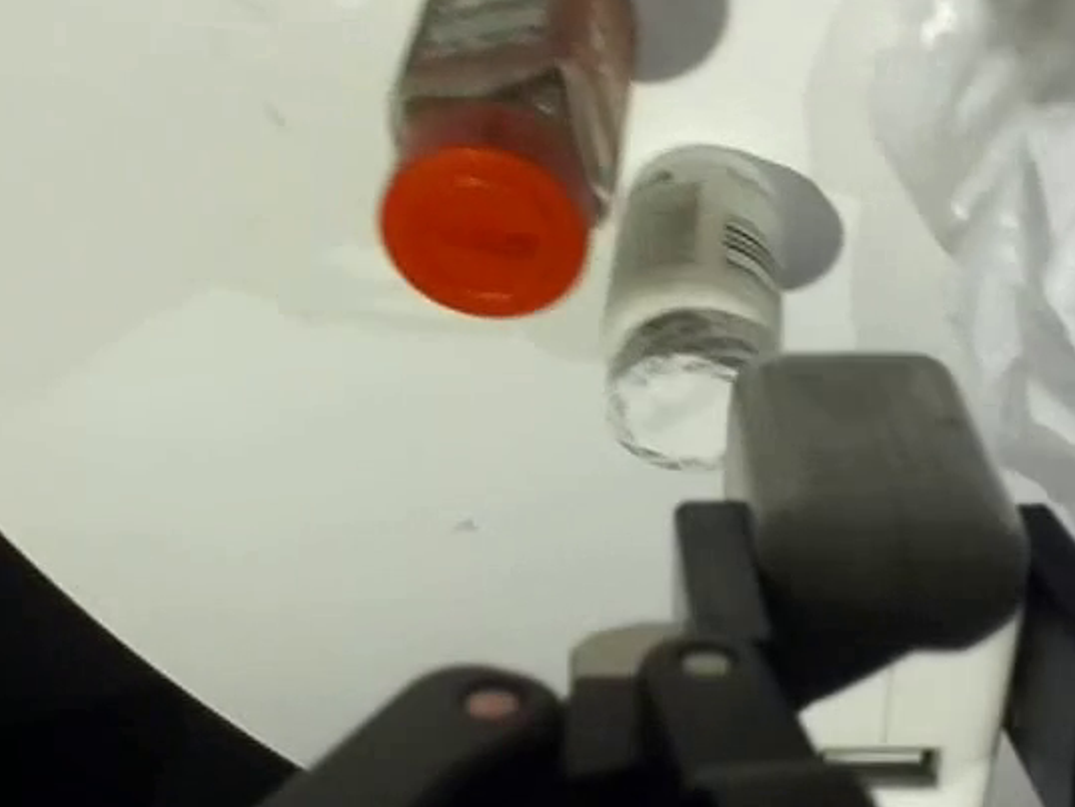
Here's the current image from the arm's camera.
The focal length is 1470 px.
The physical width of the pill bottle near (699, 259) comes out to 4 cm.
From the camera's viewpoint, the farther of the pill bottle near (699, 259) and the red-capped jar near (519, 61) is the pill bottle.
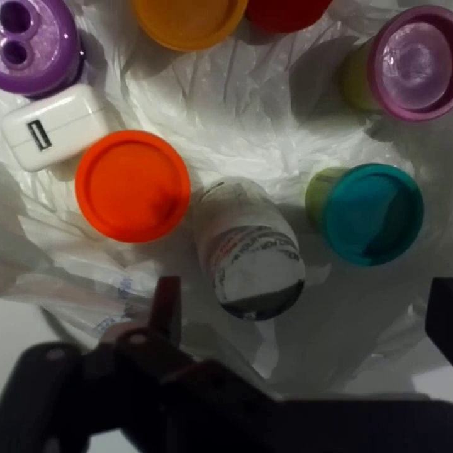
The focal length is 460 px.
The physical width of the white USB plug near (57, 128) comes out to 3 cm.
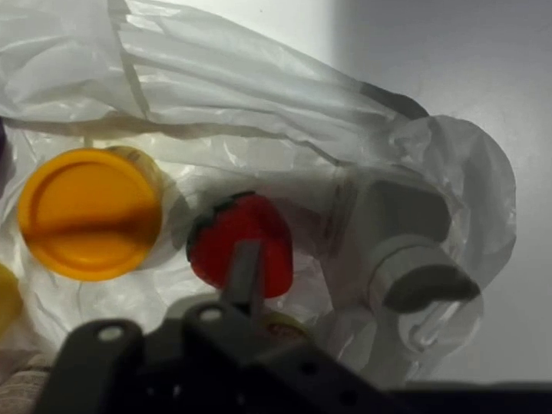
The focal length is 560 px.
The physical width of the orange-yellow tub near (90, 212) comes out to 5 cm.
